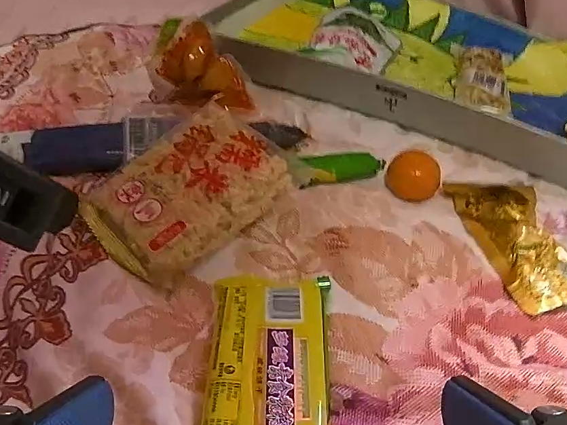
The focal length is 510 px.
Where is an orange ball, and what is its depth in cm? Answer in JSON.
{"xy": [413, 178], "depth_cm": 30.4}
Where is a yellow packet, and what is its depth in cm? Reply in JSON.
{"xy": [265, 395], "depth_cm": 20.3}
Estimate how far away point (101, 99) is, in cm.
37.8
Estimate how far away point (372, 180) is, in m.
0.318
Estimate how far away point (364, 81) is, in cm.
35.0
